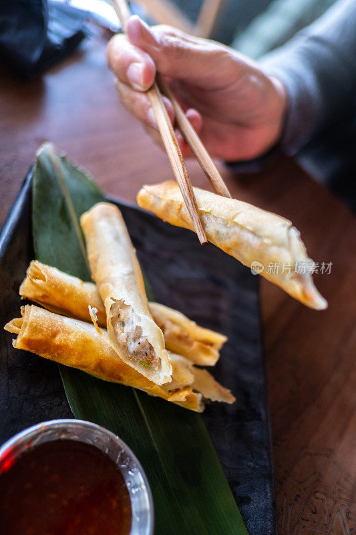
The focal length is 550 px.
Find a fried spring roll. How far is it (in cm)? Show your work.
Location: (107, 361)
Edges: (9, 323), (233, 401)
Size in the image = sqrt((233 - 9)^2 + (401 - 323)^2) = 237 px
Real size ≈ 13.3 cm
Depth = focal length * real size / size in the image = 550 * 13.3 / 237 = 30.9 cm
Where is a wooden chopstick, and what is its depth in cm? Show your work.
Location: (194, 142)
Edges: (157, 75), (225, 196)
Size in the image = sqrt((225 - 157)^2 + (196 - 75)^2) = 139 px
Real size ≈ 8.0 cm
Depth = focal length * real size / size in the image = 550 * 8.0 / 139 = 31.7 cm
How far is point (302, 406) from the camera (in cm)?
37.7
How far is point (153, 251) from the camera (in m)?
0.420
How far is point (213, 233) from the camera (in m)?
0.288
